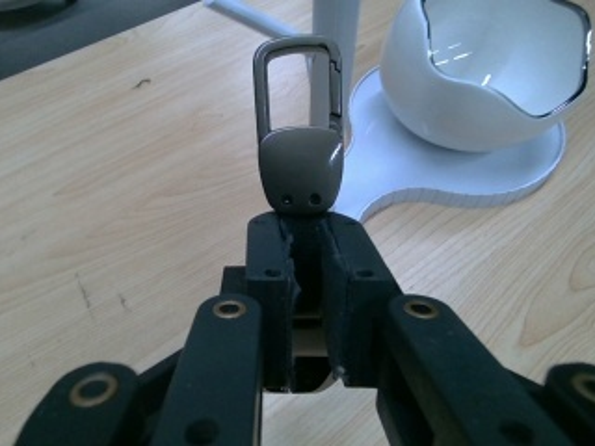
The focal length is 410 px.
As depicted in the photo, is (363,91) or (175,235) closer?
(175,235)

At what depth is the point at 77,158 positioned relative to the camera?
32.6cm

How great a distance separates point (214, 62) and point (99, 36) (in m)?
1.366

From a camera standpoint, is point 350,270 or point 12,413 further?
point 12,413

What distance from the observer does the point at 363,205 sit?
0.948 ft

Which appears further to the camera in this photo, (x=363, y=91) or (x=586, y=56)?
(x=363, y=91)

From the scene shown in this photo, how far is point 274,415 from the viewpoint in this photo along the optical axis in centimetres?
22.3

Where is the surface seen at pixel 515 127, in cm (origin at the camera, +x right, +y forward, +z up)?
(13.5, 26.3, 5.9)

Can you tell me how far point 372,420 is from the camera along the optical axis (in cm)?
22.4

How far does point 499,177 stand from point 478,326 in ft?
0.374

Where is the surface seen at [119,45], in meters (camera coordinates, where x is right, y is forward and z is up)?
(-0.193, 0.420, 0.193)

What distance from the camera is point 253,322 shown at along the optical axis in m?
0.070

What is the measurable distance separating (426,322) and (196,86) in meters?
0.365

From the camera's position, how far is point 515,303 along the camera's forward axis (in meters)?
0.266

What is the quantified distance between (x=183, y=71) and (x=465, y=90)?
268 millimetres

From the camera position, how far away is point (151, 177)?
0.317 metres

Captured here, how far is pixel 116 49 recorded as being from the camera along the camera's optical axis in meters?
0.415

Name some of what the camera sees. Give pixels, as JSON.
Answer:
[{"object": "metal clip", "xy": [300, 140]}]
